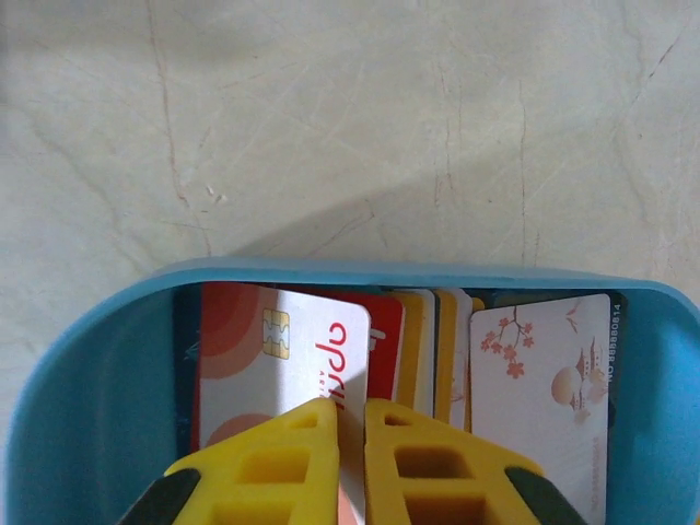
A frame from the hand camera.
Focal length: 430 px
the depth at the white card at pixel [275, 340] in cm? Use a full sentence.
The distance from the camera to the white card at pixel [275, 340] comes out to 10.1 cm.
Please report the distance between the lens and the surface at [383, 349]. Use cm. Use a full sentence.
The surface at [383, 349] has a depth from the camera of 10.1 cm.
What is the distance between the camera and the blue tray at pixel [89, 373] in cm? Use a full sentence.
From the lens, the blue tray at pixel [89, 373] is about 10.3 cm away.
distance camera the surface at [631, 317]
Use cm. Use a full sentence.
The z-distance from the camera to the surface at [631, 317] is 14.2 cm.
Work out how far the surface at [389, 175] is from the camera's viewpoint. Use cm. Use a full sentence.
The camera is separated from the surface at [389, 175] by 14.1 cm.
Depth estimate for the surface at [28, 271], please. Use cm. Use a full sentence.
In camera coordinates, the surface at [28, 271] has a depth of 11.3 cm.
